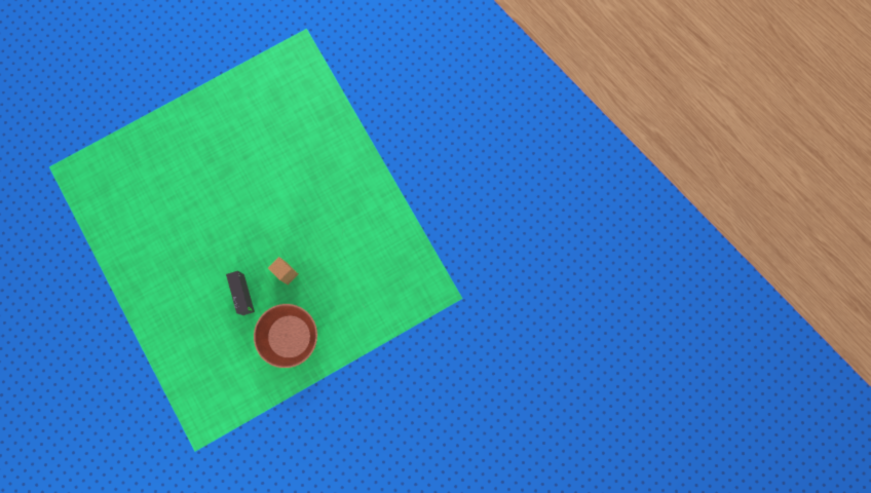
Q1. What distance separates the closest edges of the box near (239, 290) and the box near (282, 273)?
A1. about 4 centimetres

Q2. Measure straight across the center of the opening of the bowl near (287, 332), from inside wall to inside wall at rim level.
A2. about 8 centimetres

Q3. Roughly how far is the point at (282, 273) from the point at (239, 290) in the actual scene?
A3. about 6 centimetres

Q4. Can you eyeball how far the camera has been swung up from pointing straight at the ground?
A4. about 9°

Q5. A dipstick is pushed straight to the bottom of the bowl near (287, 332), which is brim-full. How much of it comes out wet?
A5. about 3 centimetres

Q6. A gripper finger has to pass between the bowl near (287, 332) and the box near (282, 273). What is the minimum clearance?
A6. about 3 centimetres

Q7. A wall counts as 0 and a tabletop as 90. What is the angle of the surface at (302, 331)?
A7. about 89°

